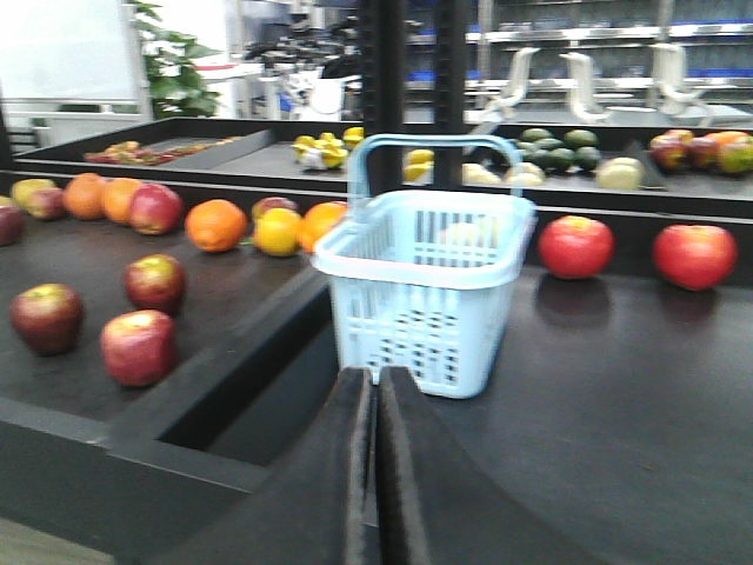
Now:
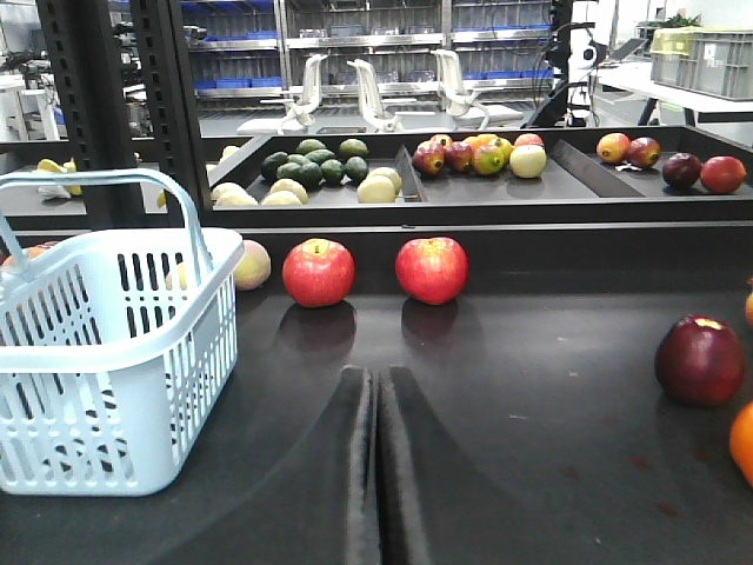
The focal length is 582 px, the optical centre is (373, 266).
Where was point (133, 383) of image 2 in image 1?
[475, 303]
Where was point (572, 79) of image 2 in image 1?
out of view
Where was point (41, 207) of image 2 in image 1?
[305, 174]
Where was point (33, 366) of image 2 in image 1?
[410, 278]
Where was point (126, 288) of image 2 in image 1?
[419, 240]
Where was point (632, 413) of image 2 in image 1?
out of view
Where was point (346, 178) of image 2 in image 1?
[574, 167]
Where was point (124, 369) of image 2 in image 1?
[470, 290]
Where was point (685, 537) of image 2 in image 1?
out of view
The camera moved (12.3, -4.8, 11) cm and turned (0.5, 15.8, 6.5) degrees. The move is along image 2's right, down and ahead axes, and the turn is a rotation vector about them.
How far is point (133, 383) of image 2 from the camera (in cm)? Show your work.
Match in image 1: (475, 303)
Lens distortion: small
Without the rotation = (475, 303) rotated by (-0.5, -15.8, -6.5) degrees = (317, 305)
Shift in x = 317 - 133 = 184 px
Pixels from centre = 317 - 373 = -56 px
Depth = (focal length * move right - pixels from centre * move ahead) / shift = (582 * 12.3 - (-56) * 11) / 184 = (7158.6 - (-616)) / 184 = 7774.6 / 184 = 42.3 cm
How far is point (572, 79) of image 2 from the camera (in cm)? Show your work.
Match in image 1: out of view, so can't triangulate
Estimated depth ≈ 231.7 cm
